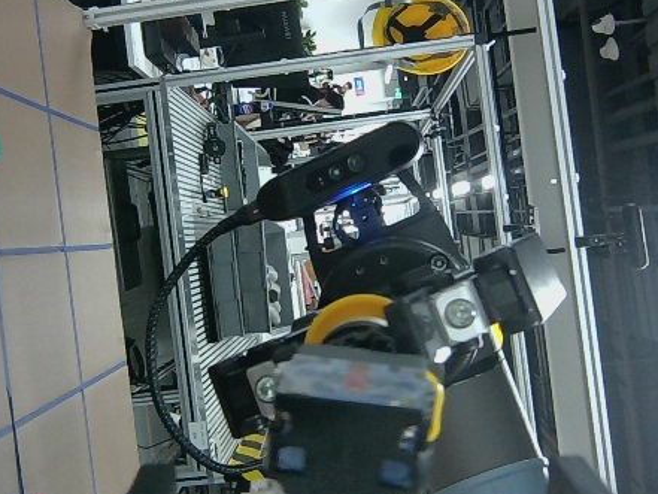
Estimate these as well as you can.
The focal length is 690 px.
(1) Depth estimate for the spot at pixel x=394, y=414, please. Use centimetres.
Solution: ~19.4cm
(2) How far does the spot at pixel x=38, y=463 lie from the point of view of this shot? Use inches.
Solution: ~38.6in
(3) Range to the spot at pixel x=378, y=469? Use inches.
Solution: ~7.7in
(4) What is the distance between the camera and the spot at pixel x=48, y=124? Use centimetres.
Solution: ~111.2cm
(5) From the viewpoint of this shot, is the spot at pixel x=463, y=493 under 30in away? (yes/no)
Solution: Yes
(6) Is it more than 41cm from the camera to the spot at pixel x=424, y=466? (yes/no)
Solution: No
